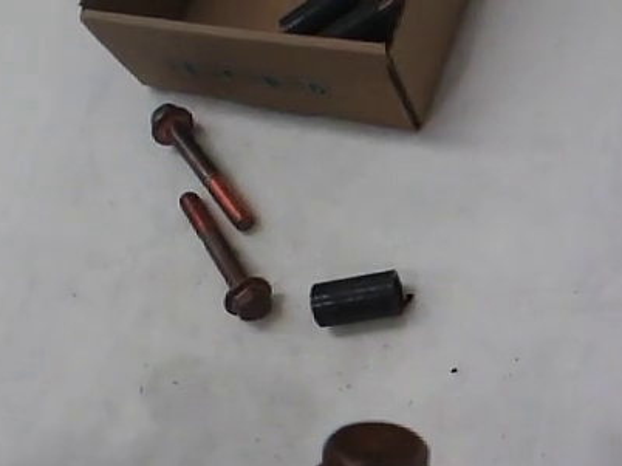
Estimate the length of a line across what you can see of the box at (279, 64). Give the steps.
Actual span ~ 15.0 cm
Opposite edges: (123, 64), (444, 64)
Span in the image = 444 - 123 = 321 px
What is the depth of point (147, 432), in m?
0.323
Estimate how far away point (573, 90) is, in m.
0.308
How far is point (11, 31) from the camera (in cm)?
42.0
